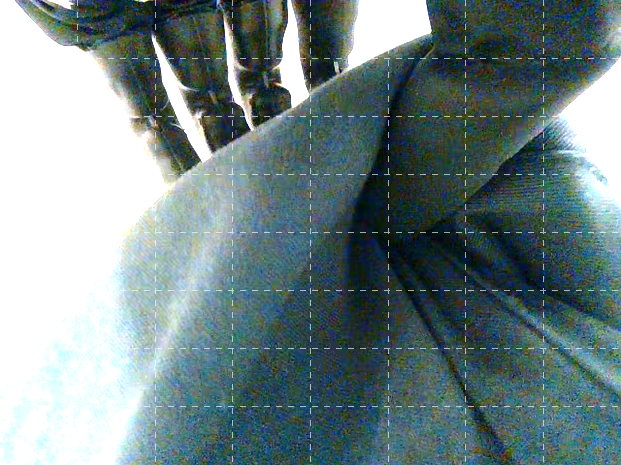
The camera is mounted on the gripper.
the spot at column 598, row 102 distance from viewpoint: 26.1 inches
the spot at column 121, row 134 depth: 22.5 inches
